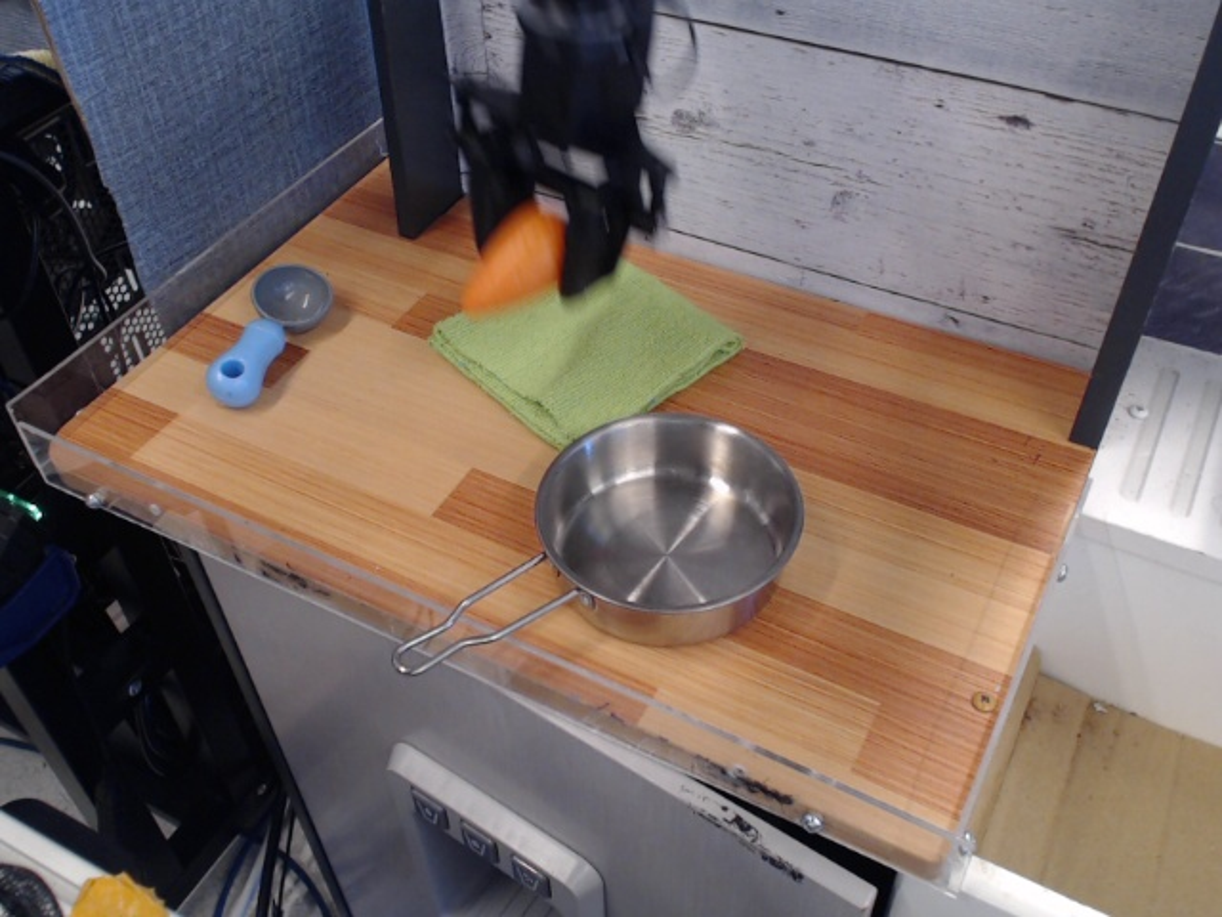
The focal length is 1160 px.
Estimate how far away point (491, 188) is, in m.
0.453
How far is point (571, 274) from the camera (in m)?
0.449
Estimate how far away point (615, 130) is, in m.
0.431
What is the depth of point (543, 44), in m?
0.405
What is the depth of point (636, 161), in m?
0.416
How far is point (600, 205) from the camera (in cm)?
42.3
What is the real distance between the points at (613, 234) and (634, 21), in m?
0.076
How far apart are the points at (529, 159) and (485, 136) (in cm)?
1.9
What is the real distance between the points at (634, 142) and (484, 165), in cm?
6.2
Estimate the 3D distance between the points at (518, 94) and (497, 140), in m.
0.028
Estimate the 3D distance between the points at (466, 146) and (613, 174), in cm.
7.0
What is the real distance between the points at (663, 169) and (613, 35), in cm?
5.0
